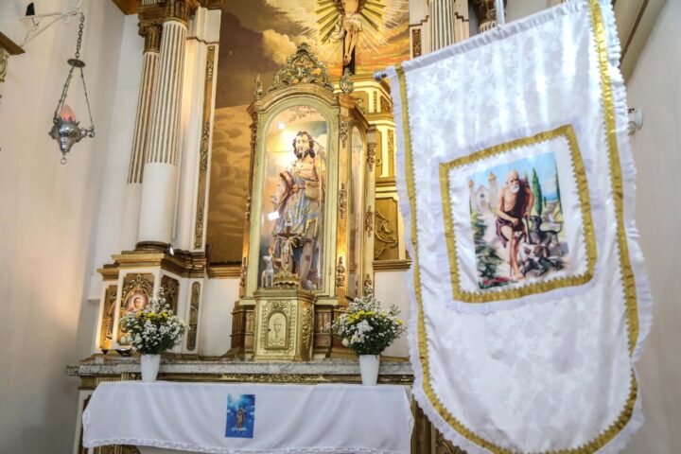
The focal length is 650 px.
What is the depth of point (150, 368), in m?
5.64
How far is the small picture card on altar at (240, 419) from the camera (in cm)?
500.0
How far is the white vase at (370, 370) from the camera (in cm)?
514.1
